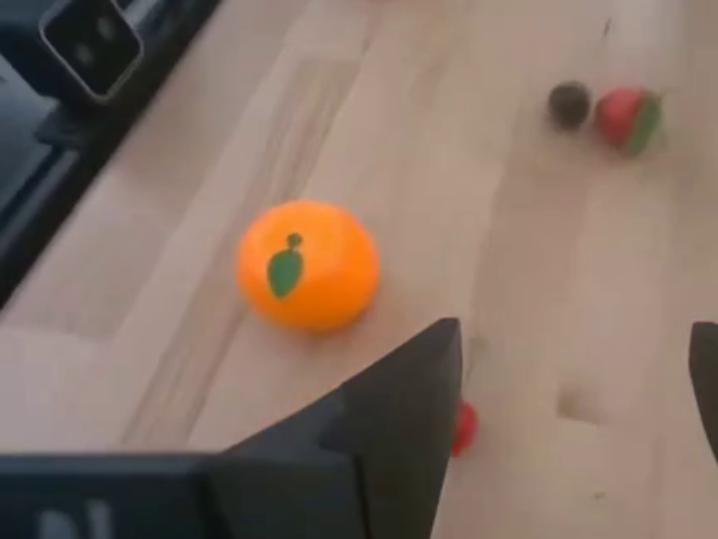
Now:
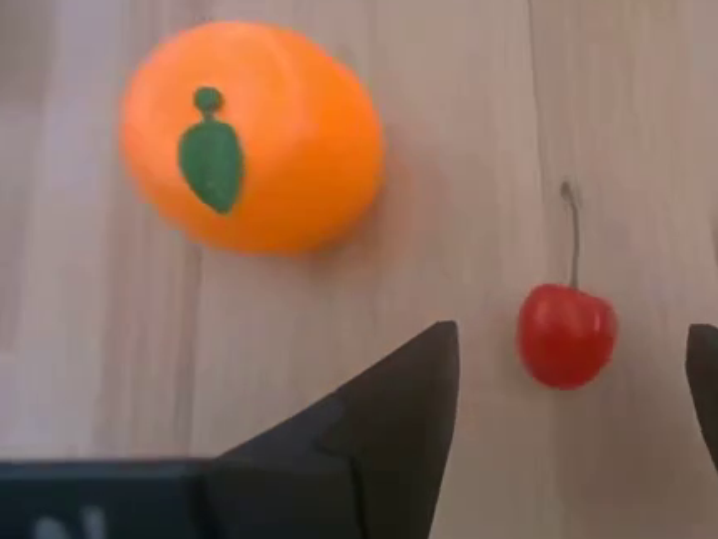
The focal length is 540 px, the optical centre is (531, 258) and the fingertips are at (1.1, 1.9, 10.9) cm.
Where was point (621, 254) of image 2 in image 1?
[499, 386]
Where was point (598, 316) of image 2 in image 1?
[468, 414]
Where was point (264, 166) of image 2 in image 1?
[310, 278]
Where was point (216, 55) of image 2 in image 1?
[305, 218]
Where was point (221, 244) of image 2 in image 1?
[268, 315]
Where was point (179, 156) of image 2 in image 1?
[268, 264]
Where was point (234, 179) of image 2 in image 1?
[292, 282]
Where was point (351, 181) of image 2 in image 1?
[353, 298]
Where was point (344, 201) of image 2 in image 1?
[345, 308]
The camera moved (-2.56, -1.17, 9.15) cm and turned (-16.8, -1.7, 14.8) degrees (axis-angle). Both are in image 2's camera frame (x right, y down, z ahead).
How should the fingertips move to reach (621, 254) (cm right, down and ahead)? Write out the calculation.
In image 1: (499, 386)
Lens distortion: small
Corrected for the turn = (499, 386) rotated by (16.8, 1.7, -14.8) degrees = (528, 229)
Shift in x = 528 − 621 = -93 px
Pixels from centre = 528 − 531 = -3 px
Depth = (focal length × move right − pixels from centre × move ahead) ÷ shift = (540 × (-2.56) − (-3) × 9.15) ÷ (-93) = (-1382.4 − (-27.45)) ÷ (-93) = -1354.95 ÷ (-93) = 14.6 cm
Right of the camera = (x − centre x) × depth ÷ focal length = (621 − 531) × 14.6 ÷ 540 = 2.4 cm
Down from the camera = (y − centre y) × depth ÷ focal length = (254 − 258) × 14.6 ÷ 540 = -0.1 cm
From the fingertips = (right, down, depth) − fingertips = (2.4, -0.1, 14.6) − (1.1, 1.9, 10.9) = (1.3, -2.0, 3.7) cm
Between the fingers? no
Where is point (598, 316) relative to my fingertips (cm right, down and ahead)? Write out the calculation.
In image 1: (468, 414)
Lens distortion: small
Corrected for the turn = (468, 414) rotated by (16.8, 1.7, -14.8) degrees = (507, 261)
Shift in x = 507 − 598 = -91 px
Pixels from centre = 507 − 531 = -24 px
Depth = (focal length × move right − pixels from centre × move ahead) ÷ shift = (540 × (-2.56) − (-24) × 9.15) ÷ (-91) = (-1382.4 − (-219.6)) ÷ (-91) = -1162.8 ÷ (-91) = 12.8 cm
Right of the camera = (x − centre x) × depth ÷ focal length = (598 − 531) × 12.8 ÷ 540 = 1.6 cm
Down from the camera = (y − centre y) × depth ÷ focal length = (316 − 258) × 12.8 ÷ 540 = 1.4 cm
From the fingertips = (right, down, depth) − fingertips = (1.6, 1.4, 12.8) − (1.1, 1.9, 10.9) = (0.5, -0.5, 1.9) cm
Between the fingers? no
